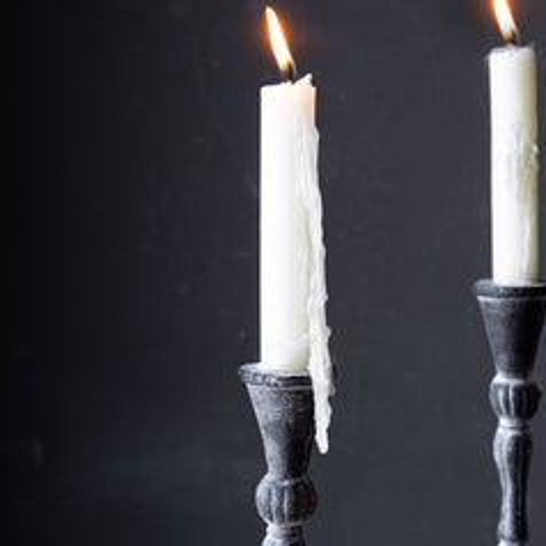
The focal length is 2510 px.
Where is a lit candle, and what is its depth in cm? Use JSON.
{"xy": [292, 232], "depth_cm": 98.8}
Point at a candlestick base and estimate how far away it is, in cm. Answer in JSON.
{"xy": [512, 446], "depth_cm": 119.1}
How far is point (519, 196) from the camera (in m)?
1.165
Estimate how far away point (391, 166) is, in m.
1.551
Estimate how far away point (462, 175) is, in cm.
153.1
